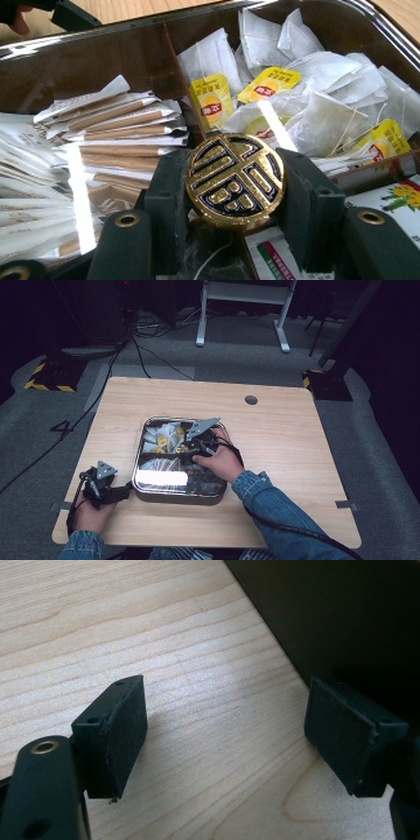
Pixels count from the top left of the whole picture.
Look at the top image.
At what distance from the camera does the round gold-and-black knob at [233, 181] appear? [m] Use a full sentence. The estimated depth of the round gold-and-black knob at [233, 181] from the camera is 0.081 meters.
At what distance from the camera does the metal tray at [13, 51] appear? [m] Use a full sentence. The estimated depth of the metal tray at [13, 51] from the camera is 0.154 meters.
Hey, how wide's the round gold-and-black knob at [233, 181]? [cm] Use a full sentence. The breadth of the round gold-and-black knob at [233, 181] is about 2.9 centimeters.
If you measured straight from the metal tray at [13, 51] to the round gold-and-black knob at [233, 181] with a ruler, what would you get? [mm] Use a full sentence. The Euclidean distance from the metal tray at [13, 51] to the round gold-and-black knob at [233, 181] measures 151 millimeters.
